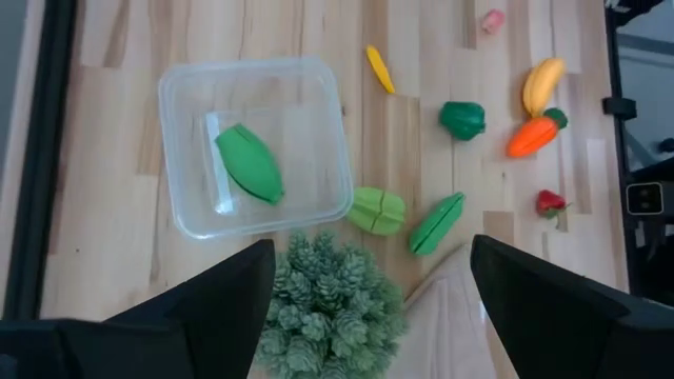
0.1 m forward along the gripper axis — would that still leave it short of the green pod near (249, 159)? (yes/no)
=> yes
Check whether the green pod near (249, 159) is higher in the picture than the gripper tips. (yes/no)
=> yes
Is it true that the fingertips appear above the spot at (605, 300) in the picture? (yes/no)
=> yes
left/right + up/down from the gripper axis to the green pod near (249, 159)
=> 0.103 m left and 0.030 m down
